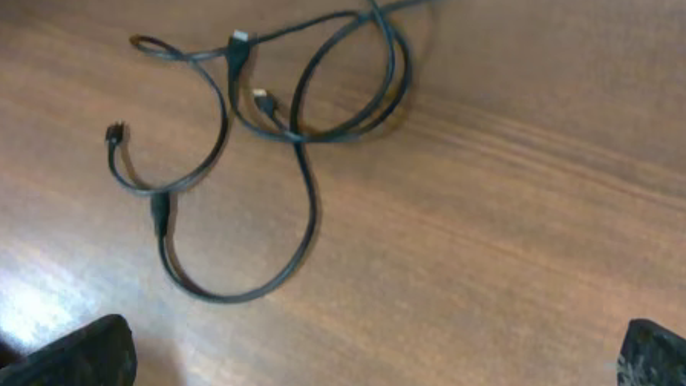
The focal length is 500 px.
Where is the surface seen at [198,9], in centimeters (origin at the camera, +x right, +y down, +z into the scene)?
(-16.1, -20.5, 55.8)

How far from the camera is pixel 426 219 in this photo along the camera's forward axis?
0.389 meters

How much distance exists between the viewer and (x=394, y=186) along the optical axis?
0.408 m

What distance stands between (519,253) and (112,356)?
12.38 inches

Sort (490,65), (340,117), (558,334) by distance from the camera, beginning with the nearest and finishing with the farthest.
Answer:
1. (558,334)
2. (490,65)
3. (340,117)

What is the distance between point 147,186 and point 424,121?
0.900 feet

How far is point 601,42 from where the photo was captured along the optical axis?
0.389m

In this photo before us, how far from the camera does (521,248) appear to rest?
358 millimetres

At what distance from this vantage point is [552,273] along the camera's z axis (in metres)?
0.345

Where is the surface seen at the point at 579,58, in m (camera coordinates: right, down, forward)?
(0.195, -0.110, 0.391)

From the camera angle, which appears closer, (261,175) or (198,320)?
(198,320)

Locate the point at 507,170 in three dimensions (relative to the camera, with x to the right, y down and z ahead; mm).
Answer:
(129, -17, 380)

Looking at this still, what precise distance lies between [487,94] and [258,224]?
22.6cm

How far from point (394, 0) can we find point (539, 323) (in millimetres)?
321

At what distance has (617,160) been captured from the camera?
35.5cm

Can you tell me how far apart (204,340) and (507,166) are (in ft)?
0.926

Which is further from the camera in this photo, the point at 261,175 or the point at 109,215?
the point at 109,215

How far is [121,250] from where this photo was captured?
47.9 cm

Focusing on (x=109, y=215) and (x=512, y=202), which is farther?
(x=109, y=215)

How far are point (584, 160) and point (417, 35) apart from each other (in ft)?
0.615

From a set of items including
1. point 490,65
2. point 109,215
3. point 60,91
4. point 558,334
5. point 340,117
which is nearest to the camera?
point 558,334

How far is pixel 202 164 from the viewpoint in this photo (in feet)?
1.566

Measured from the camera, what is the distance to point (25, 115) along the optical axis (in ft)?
1.936
